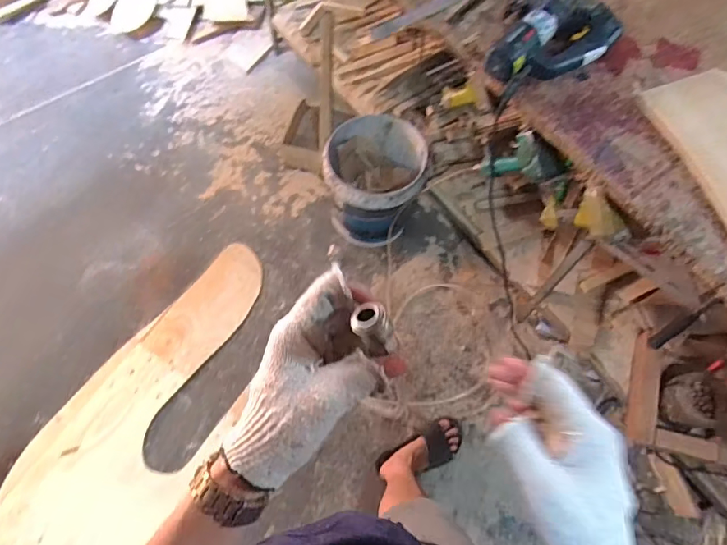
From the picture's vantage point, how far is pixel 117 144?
1596 millimetres

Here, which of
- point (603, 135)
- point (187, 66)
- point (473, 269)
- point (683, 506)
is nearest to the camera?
point (603, 135)

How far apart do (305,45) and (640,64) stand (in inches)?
41.66

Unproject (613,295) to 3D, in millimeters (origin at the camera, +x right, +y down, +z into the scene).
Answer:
(646, 59, 1292)

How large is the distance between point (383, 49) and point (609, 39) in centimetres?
79.6

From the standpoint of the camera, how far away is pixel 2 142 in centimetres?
153.9

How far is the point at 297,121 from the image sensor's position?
165.4 centimetres

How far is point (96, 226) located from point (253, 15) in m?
0.95

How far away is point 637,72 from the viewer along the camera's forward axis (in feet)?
2.93

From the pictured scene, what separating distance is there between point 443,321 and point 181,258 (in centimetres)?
83.3

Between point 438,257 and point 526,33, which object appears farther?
point 438,257

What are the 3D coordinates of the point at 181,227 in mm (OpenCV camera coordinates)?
(-589, -144, 1527)

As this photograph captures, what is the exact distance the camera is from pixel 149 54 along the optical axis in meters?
1.72

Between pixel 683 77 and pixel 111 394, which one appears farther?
pixel 111 394

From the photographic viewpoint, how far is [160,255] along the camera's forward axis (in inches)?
58.79

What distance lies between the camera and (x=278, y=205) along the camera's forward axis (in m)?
1.57

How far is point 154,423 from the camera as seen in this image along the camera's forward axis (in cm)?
130.1

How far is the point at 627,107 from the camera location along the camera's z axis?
0.86 metres

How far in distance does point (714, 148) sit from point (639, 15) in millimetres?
319

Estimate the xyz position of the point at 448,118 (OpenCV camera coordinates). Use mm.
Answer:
(245, -450, 1429)

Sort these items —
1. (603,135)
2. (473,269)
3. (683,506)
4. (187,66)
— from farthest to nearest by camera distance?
(187,66) > (473,269) > (683,506) > (603,135)

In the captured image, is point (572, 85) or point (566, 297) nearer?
point (572, 85)

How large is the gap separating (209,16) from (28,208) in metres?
0.93
